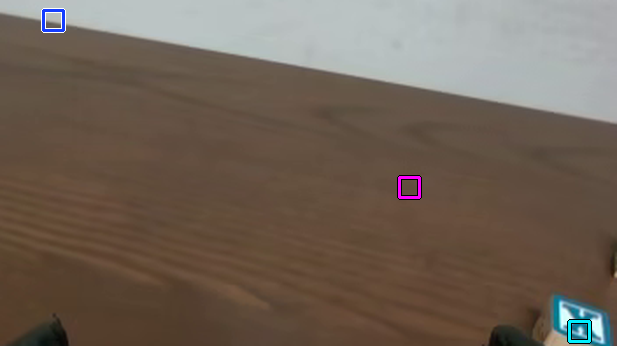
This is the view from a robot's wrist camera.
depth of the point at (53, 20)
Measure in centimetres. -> The camera's distance to the point at (53, 20) comes out to 61.7 cm.
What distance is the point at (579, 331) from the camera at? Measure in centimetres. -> From where the picture was taken, the point at (579, 331) is about 30.2 cm away.
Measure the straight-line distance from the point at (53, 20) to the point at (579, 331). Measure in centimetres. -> From the point at (53, 20) to the point at (579, 331) it is 58.7 cm.
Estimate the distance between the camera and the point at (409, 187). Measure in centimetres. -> The camera depth at the point at (409, 187) is 44.8 cm.
